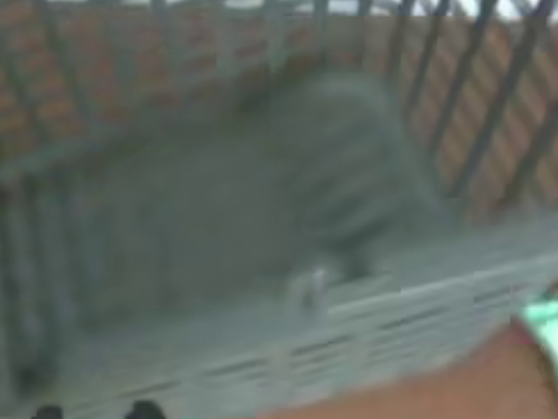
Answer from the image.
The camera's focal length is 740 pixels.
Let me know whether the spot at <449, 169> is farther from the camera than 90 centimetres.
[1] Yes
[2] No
2
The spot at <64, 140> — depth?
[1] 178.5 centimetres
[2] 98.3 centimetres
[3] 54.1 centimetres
3
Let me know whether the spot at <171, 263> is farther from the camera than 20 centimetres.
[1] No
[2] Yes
2
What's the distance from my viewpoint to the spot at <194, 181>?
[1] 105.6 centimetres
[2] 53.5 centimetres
2
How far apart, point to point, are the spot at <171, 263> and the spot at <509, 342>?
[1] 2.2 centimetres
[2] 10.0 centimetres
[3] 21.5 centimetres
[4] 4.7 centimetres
3
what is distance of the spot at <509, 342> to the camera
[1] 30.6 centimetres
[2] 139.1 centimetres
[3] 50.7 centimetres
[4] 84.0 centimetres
3
